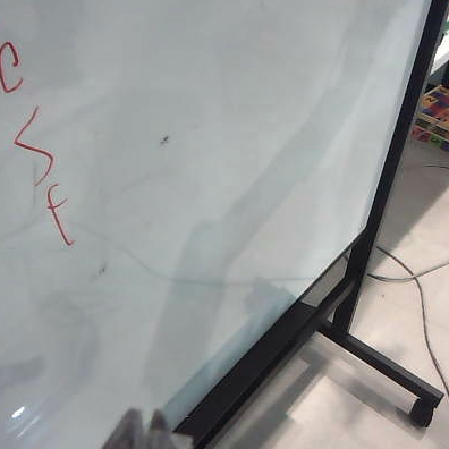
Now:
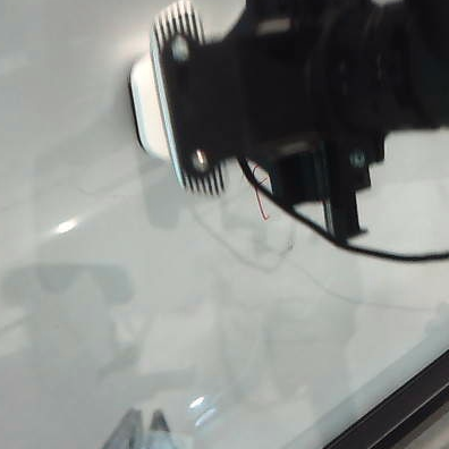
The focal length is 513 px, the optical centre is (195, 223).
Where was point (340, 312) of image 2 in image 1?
[162, 323]
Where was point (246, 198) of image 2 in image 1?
[43, 223]
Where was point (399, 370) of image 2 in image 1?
[222, 362]
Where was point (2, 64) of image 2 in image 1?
out of view
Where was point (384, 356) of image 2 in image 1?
[208, 353]
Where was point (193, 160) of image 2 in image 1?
moved
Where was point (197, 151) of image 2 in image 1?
moved
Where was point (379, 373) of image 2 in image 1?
[203, 370]
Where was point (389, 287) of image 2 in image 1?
[209, 289]
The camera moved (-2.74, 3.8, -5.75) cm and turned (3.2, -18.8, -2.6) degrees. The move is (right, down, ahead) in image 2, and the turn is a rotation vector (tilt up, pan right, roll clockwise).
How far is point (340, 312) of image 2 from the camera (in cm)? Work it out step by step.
In image 1: (162, 323)
Lens distortion: small
Corrected for the turn = (162, 323) rotated by (-3.2, 18.8, 2.6) degrees = (329, 359)
Parallax in y = 359 - 312 = 47 px
Pixels from centre = 359 - 223 = 136 px
Depth = (focal length × move down - pixels from centre × move ahead) / parallax = (513 × 3.8 - 136 × (-5.75)) / 47 = (1949.4 - (-782)) / 47 = 2731.4 / 47 = 58.1 cm
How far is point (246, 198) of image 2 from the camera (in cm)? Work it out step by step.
In image 1: (43, 223)
Lens distortion: small
Corrected for the turn = (43, 223) rotated by (-3.2, 18.8, 2.6) degrees = (215, 248)
Parallax in y = 248 - 198 = 50 px
Pixels from centre = 248 - 223 = 25 px
Depth = (focal length × move down - pixels from centre × move ahead) / parallax = (513 × 3.8 - 25 × (-5.75)) / 50 = (1949.4 - (-143.75)) / 50 = 2093.15 / 50 = 41.9 cm
